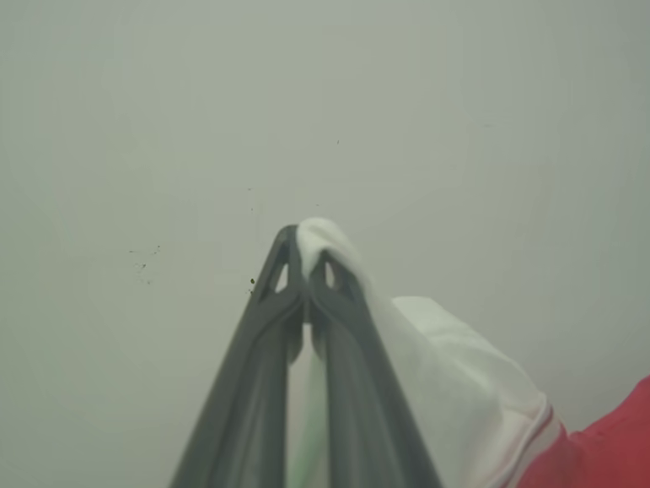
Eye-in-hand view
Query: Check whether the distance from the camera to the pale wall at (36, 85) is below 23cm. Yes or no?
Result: No.
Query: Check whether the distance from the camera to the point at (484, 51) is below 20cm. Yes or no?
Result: No.
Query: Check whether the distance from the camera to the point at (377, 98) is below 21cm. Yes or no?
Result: No.
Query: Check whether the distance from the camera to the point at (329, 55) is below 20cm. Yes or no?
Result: No.
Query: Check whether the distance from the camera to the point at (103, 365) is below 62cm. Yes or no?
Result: Yes.
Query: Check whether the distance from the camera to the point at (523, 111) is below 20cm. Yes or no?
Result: No.
